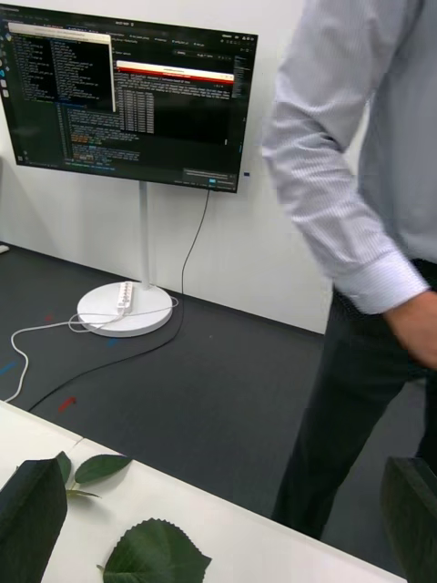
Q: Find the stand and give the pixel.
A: x=144, y=237
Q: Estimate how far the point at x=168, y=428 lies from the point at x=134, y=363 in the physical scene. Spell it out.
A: forty-one centimetres
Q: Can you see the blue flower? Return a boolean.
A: false
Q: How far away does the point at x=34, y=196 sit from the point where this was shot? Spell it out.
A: two hundred thirty-five centimetres
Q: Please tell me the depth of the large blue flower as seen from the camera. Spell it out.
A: not in the image
